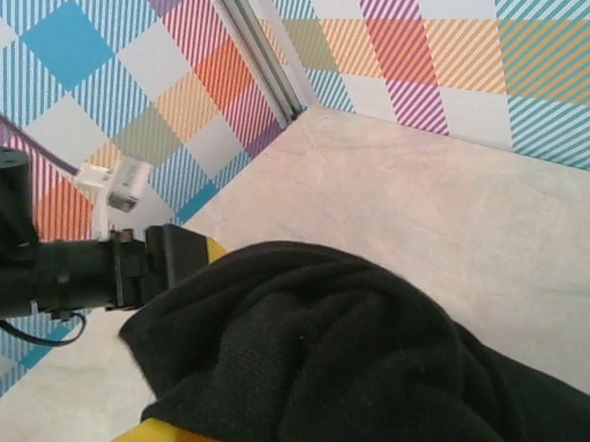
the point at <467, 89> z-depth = 0.530m
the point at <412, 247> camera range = 0.513m
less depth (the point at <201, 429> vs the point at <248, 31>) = the point at <201, 429>
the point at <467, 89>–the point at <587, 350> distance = 0.304m
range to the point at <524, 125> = 0.508m
